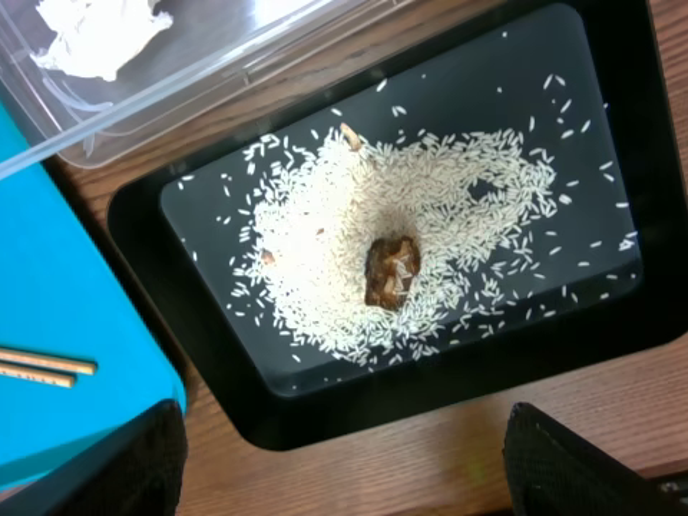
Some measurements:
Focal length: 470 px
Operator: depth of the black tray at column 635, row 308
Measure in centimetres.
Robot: It's about 26.8 centimetres away.
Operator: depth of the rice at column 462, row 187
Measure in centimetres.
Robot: It's about 25.6 centimetres away.
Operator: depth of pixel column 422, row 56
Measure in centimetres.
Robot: It's about 23.3 centimetres away.
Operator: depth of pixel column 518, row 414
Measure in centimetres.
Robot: It's about 9.0 centimetres away.
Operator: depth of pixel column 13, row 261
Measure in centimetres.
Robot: It's about 30.5 centimetres away.
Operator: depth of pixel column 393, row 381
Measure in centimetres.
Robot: It's about 30.3 centimetres away.
